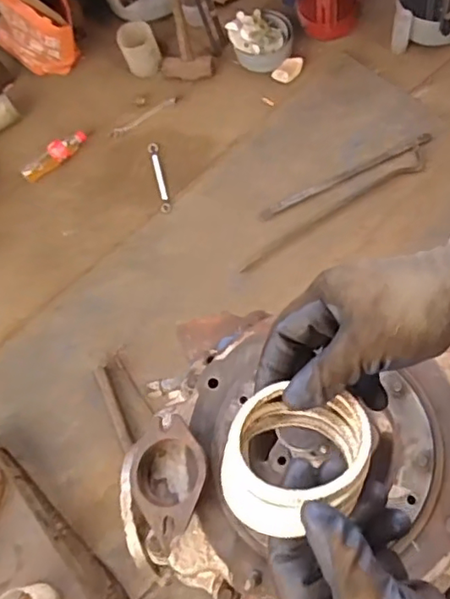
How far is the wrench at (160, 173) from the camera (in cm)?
174.4
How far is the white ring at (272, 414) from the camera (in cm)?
36.1
